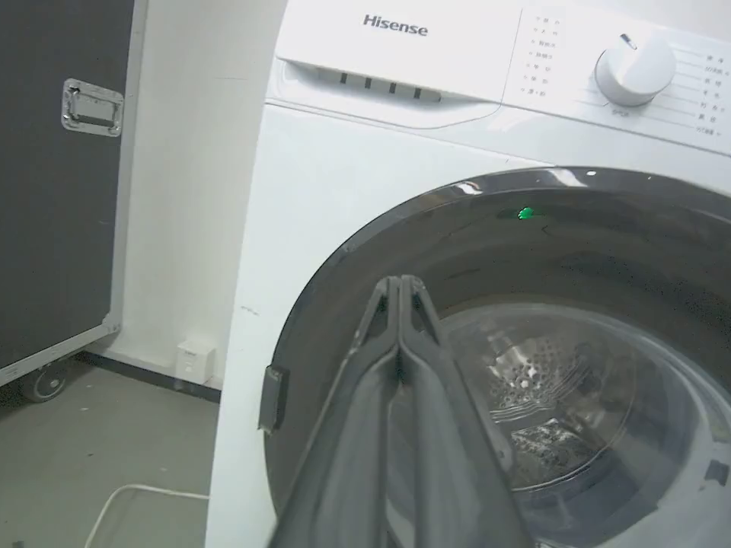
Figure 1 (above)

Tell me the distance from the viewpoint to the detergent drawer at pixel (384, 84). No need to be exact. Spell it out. Thirty-two centimetres
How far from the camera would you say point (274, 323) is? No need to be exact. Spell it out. Thirty-seven centimetres
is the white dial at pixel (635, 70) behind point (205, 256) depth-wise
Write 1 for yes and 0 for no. 0
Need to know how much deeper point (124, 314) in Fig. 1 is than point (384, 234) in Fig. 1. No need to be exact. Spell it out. Eighty-two centimetres
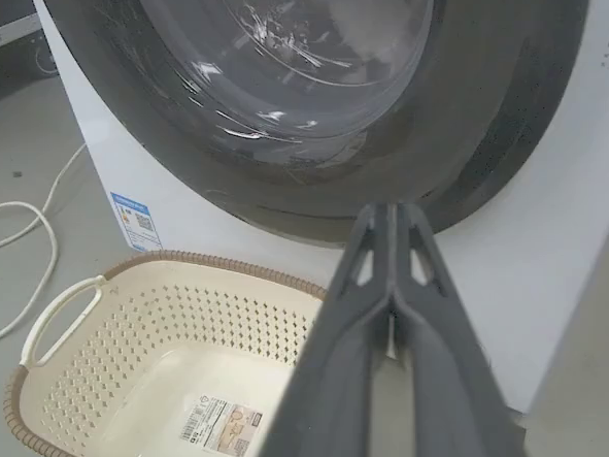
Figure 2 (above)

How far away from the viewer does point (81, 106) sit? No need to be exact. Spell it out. Sixty-four centimetres
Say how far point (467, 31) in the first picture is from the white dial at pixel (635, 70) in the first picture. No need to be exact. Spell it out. Fourteen centimetres
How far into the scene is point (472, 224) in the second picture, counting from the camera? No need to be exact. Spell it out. Forty-three centimetres
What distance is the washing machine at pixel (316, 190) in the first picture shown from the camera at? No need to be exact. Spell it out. Thirty-four centimetres
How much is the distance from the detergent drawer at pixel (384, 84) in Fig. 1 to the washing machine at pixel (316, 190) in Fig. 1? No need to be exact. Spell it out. Eleven centimetres
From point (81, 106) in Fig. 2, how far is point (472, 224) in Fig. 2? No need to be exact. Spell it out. Forty-nine centimetres
